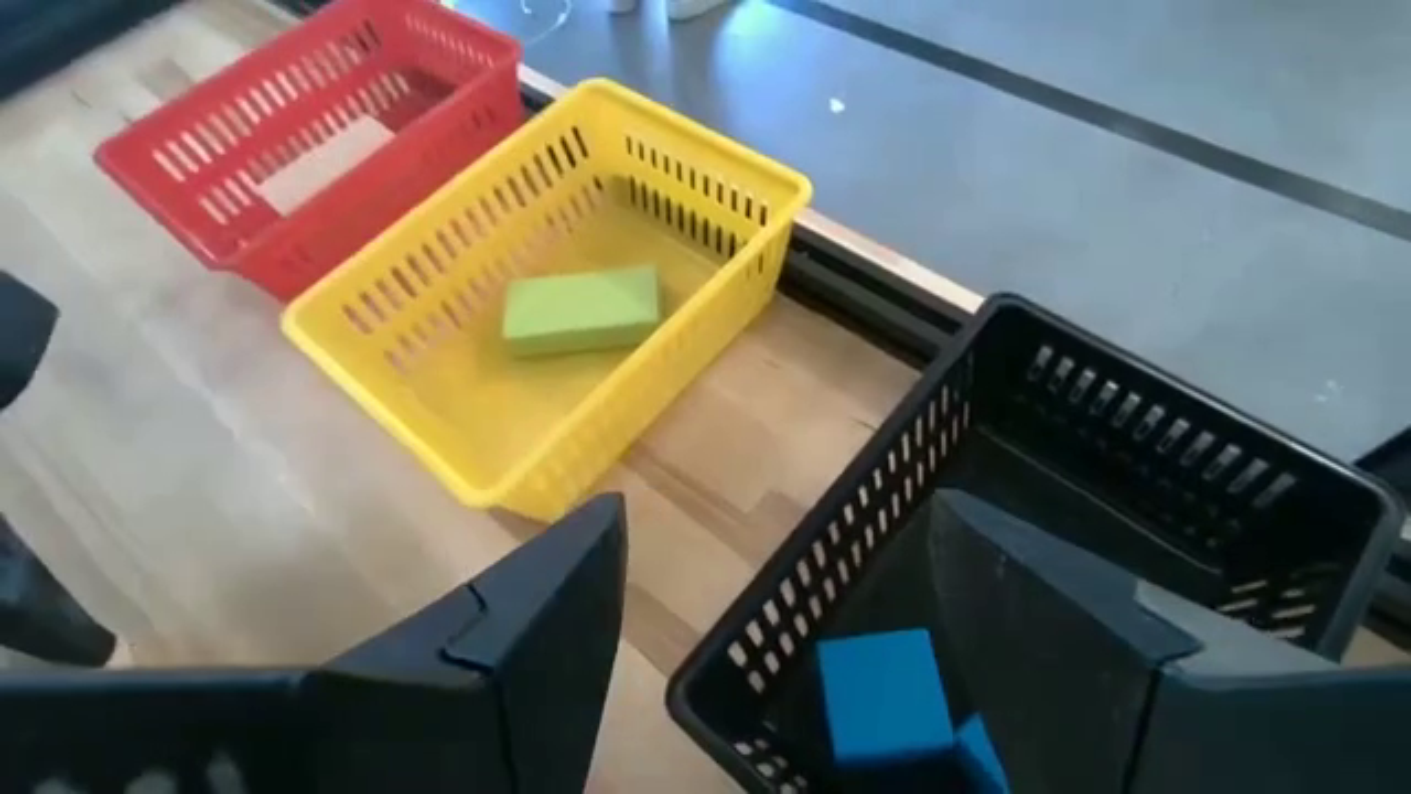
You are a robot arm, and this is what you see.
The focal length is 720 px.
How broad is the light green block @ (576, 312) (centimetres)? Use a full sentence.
To grasp the light green block @ (576, 312), the gripper must open about 3.1 centimetres.
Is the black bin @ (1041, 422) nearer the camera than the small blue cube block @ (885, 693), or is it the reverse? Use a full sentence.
Comparing the black bin @ (1041, 422) and the small blue cube block @ (885, 693), the smaller distance from the camera belongs to the small blue cube block.
